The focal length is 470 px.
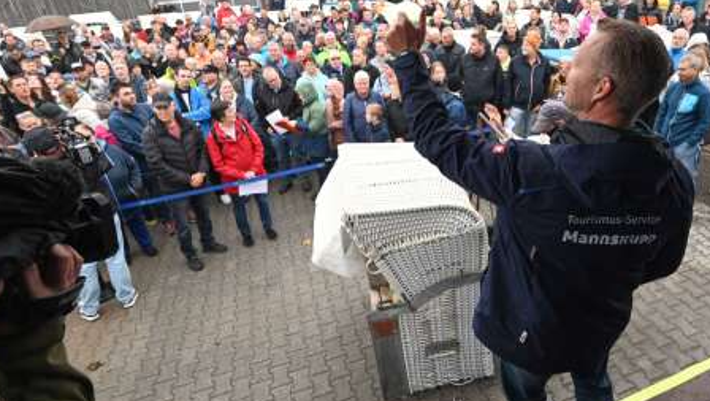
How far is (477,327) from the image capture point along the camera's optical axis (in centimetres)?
222

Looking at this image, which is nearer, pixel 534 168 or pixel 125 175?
pixel 534 168

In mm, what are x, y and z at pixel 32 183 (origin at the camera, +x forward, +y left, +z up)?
(1353, 834, 50)

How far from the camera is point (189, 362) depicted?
471cm

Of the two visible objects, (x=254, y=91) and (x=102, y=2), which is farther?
(x=102, y=2)

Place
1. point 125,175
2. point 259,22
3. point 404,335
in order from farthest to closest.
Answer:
point 259,22, point 125,175, point 404,335

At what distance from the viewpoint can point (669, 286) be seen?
445 centimetres

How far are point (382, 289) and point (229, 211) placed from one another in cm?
462

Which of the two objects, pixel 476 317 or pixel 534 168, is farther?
pixel 476 317

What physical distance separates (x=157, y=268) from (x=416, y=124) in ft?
17.8

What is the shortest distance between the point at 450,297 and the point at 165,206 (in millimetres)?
5109

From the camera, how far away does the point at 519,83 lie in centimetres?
693

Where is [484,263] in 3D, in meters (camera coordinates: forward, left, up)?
(3.16, -0.89, -0.43)

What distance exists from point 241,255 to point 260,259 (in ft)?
1.00

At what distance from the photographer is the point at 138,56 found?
1157 centimetres

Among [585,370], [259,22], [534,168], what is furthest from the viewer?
[259,22]

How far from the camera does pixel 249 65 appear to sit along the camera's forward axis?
25.8 feet

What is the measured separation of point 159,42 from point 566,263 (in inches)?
567

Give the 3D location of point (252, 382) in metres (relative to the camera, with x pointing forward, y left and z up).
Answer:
(4.30, 0.86, -1.57)

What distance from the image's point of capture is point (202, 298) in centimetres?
565

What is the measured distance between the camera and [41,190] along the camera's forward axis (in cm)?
137

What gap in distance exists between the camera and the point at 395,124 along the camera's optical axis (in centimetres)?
643

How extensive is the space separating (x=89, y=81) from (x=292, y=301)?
6.36m
